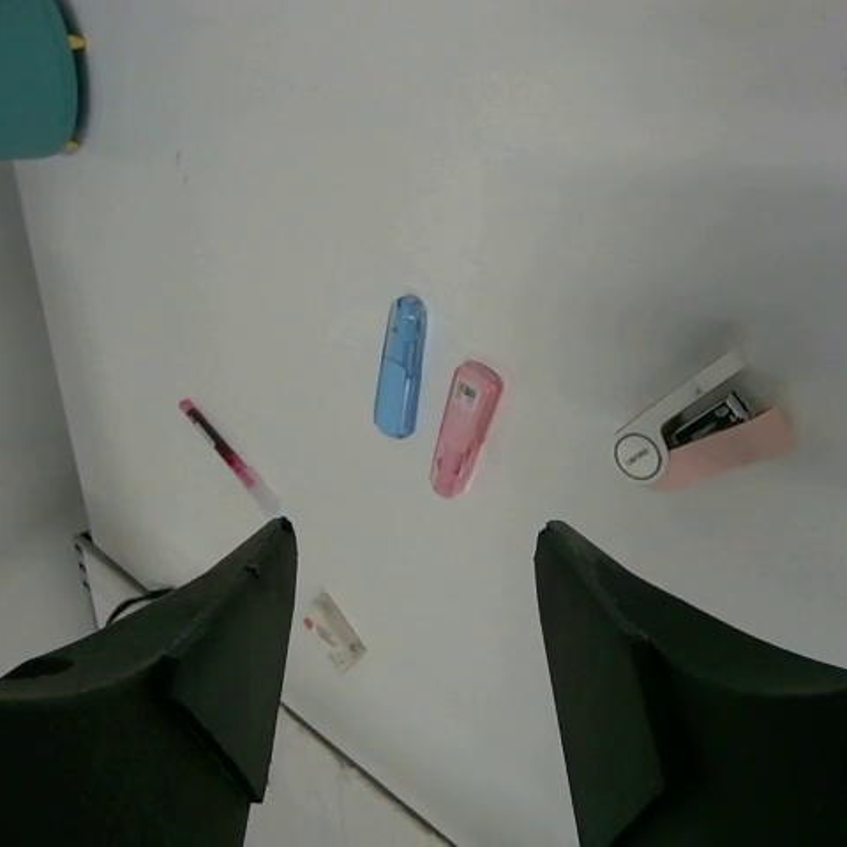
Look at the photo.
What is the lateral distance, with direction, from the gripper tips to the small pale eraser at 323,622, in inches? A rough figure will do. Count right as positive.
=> -3
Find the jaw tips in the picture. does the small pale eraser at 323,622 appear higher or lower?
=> lower
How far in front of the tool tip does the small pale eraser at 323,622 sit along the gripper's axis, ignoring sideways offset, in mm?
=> 158
